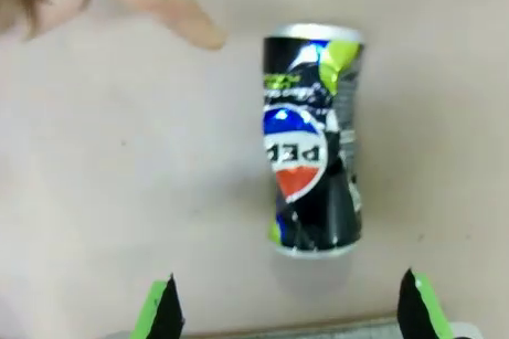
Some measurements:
Estimate the physical length of the can from the picture. Use a full sentence. The actual length of the can is close to 10.9 cm.
